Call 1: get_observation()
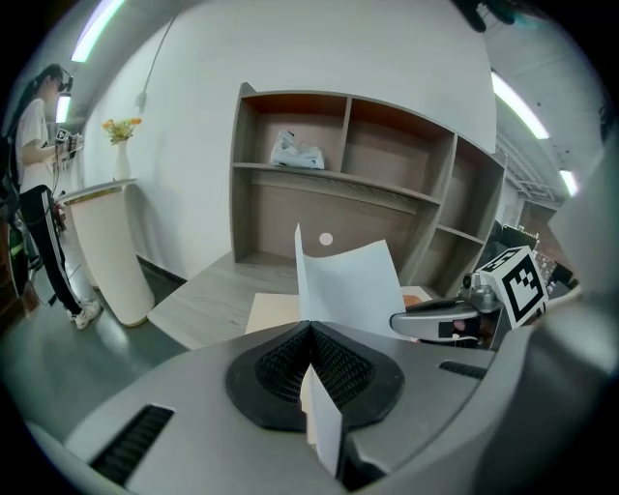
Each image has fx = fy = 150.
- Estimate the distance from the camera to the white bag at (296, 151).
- roughly 33.0 centimeters
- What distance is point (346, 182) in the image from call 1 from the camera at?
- roughly 44.5 centimeters
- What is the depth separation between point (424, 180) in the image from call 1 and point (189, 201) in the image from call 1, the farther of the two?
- roughly 19.5 centimeters
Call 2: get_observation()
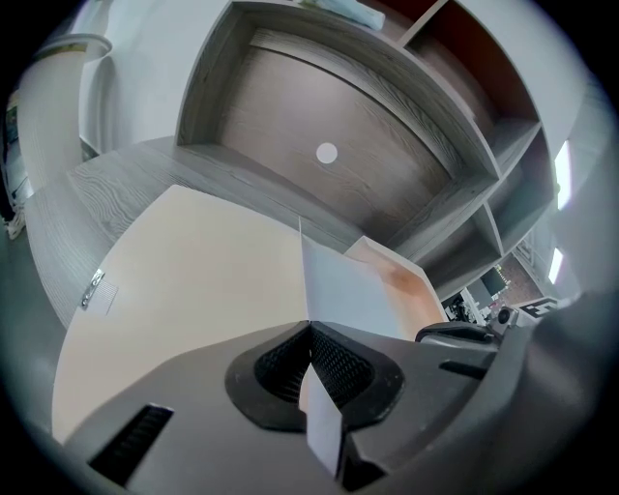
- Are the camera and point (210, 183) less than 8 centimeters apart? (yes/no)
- no
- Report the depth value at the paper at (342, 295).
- roughly 19.6 centimeters
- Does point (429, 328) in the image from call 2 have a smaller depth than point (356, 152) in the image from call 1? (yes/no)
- yes
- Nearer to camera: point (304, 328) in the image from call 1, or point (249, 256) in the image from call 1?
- point (304, 328) in the image from call 1
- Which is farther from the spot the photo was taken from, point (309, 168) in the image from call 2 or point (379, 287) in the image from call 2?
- point (309, 168) in the image from call 2
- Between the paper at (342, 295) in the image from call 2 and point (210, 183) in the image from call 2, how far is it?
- roughly 27.6 centimeters
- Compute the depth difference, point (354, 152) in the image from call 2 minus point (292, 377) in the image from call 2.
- roughly 22.5 centimeters
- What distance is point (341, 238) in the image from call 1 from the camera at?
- roughly 54.2 centimeters
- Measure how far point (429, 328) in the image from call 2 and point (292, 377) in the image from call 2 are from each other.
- roughly 14.9 centimeters
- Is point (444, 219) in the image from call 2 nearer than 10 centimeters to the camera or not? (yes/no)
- no
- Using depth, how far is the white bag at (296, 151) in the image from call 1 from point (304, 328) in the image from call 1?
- roughly 38.5 centimeters
